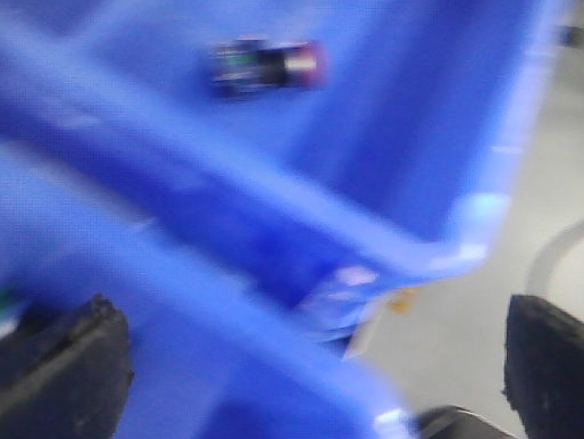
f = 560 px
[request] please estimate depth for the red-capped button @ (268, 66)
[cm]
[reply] The red-capped button @ (268, 66) sits about 39.6 cm away.
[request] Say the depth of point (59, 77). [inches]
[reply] Looks like 8.6 in.
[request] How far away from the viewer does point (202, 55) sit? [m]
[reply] Approximately 0.413 m.
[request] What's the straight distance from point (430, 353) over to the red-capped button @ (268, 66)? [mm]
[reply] roughly 825 mm
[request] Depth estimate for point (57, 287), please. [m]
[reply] Around 0.282 m.
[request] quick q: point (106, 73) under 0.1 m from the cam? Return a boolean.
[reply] False
